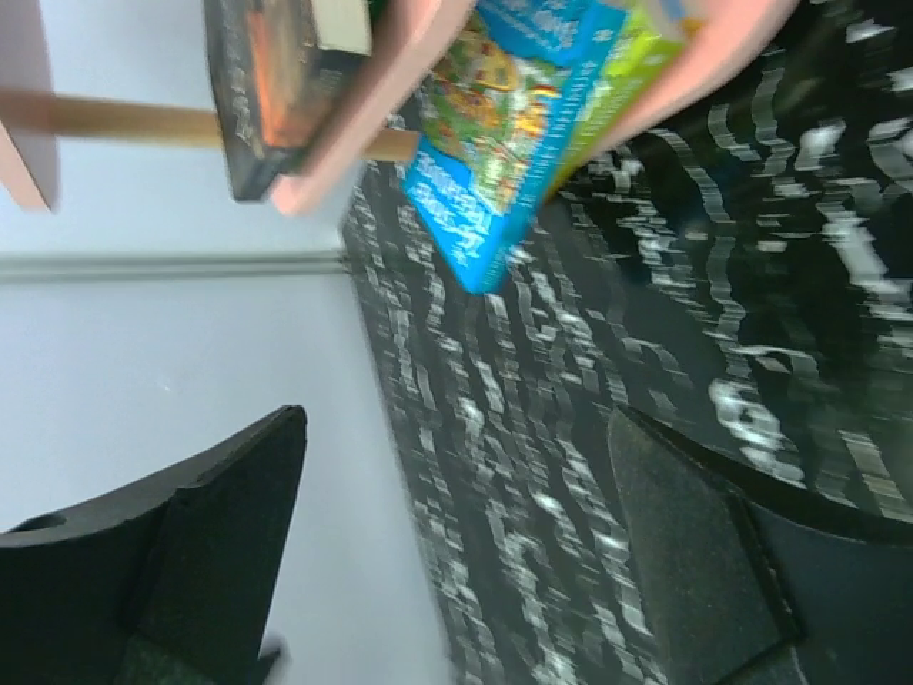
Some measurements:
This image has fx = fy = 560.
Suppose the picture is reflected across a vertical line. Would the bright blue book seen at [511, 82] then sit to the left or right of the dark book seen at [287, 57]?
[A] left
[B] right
A

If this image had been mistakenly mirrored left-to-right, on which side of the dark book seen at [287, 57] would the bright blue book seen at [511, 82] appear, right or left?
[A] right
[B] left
B

